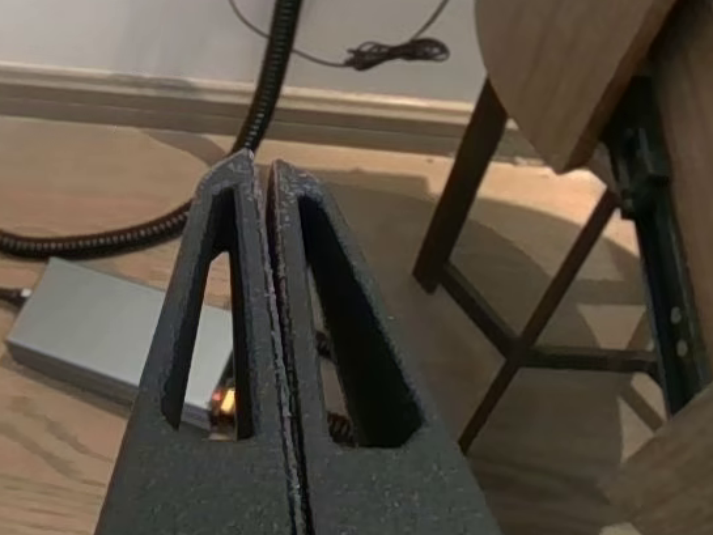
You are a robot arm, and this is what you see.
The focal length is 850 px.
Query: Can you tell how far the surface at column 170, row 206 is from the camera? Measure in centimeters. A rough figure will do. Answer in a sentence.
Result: The z-distance from the camera to the surface at column 170, row 206 is 90 cm.
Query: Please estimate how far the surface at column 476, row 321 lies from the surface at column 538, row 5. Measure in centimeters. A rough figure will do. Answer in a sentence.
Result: A straight line from the surface at column 476, row 321 to the surface at column 538, row 5 would be 46 cm long.
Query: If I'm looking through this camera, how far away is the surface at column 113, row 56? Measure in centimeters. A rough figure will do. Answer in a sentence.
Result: The surface at column 113, row 56 has a depth from the camera of 88 cm.
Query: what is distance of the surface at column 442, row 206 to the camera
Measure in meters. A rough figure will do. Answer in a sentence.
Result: Seen from the camera, the surface at column 442, row 206 lies at a depth of 0.84 m.
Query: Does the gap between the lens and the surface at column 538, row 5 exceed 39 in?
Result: no
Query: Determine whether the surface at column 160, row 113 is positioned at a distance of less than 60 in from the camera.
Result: yes
